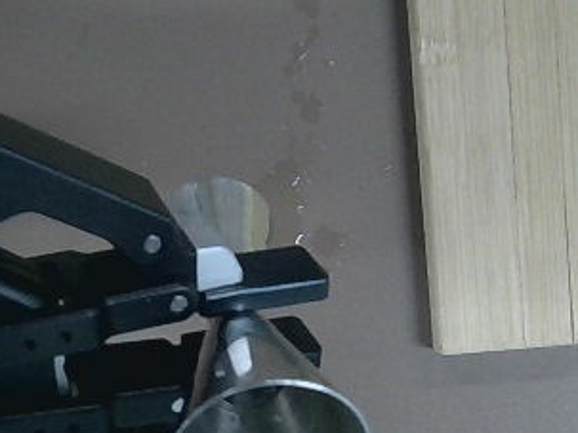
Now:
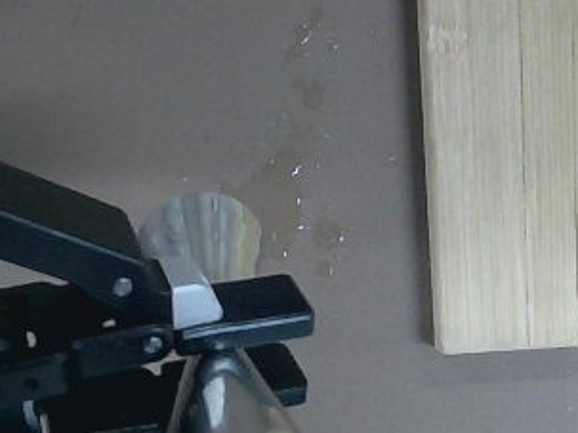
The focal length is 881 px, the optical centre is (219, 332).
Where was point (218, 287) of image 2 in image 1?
[237, 255]
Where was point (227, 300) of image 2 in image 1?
[247, 266]
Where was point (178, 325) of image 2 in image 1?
[201, 286]
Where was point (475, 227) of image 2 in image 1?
[470, 231]
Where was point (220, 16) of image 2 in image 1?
[220, 34]
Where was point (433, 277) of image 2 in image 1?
[431, 280]
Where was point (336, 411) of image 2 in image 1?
hidden
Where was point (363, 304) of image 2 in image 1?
[362, 309]
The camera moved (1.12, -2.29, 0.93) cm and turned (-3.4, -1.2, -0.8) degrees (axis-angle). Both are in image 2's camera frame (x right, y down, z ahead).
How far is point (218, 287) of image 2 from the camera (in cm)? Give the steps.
Same point in image 1: (237, 255)
Lens distortion: small
With the camera's turn undone = (237, 255) rotated by (3.4, 1.2, 0.8) degrees = (257, 202)
Shift in y = 202 − 287 = -85 px
Pixels from centre = 202 − 332 = -130 px
Depth = (focal length × move down − pixels from centre × move ahead) ÷ shift = (881 × (-2.29) − (-130) × 0.93) ÷ (-85) = (-2017.49 − (-120.9)) ÷ (-85) = -1896.59 ÷ (-85) = 22.3 cm
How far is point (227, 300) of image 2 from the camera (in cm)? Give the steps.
Same point in image 1: (247, 266)
Lens distortion: small
With the camera's turn undone = (247, 266) rotated by (3.4, 1.2, 0.8) degrees = (267, 214)
Shift in y = 214 − 300 = -86 px
Pixels from centre = 214 − 332 = -118 px
Depth = (focal length × move down − pixels from centre × move ahead) ÷ shift = (881 × (-2.29) − (-118) × 0.93) ÷ (-86) = (-2017.49 − (-109.74)) ÷ (-86) = -1907.75 ÷ (-86) = 22.2 cm
